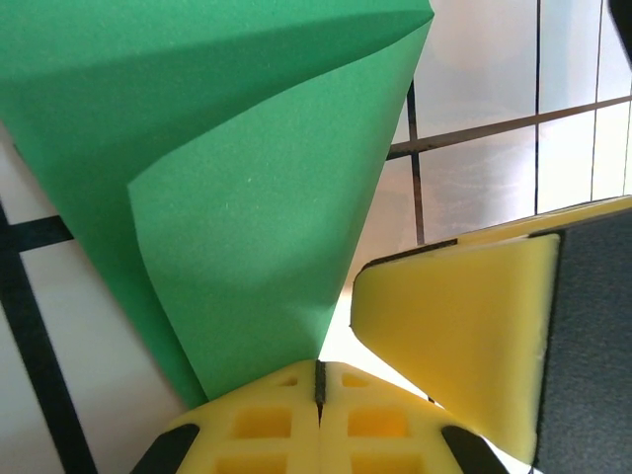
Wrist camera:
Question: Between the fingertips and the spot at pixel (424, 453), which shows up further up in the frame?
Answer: the fingertips

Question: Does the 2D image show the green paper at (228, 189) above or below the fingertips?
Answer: above

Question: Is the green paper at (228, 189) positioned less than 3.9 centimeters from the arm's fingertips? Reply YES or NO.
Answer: NO

